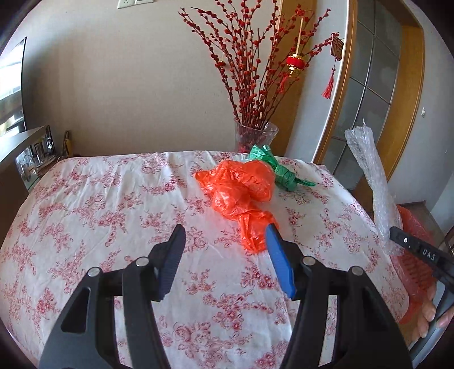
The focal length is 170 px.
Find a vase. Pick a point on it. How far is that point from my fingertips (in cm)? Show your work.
Where the fingertips would meet: pixel (225, 231), depth ≈ 13.1 cm
Vase: pixel (246, 136), depth ≈ 47.2 cm
Ahead = object depth − fingertip depth = 47.2 − 13.1 = 34.1 cm
Right of the fingertips ≈ 5.9 cm
Down from the fingertips ≈ -17.2 cm
Distance = √(ahead² + right² + down²) = √(34.1² + 5.9² + (-17.2)²) = 38.6 cm
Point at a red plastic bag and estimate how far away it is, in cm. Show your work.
Position in the image: (232, 185)
Edge pixels: (222, 215), (274, 185)
Span in pixels = √((274 − 222)² + (215 − 185)²) = 60 px
True span ≈ 8.0 cm
Depth = focal length × true span ÷ span in pixels = 170 × 8.0 ÷ 60 = 22.7 cm
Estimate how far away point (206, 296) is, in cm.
14.6
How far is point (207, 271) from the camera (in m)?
0.168
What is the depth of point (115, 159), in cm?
28.8
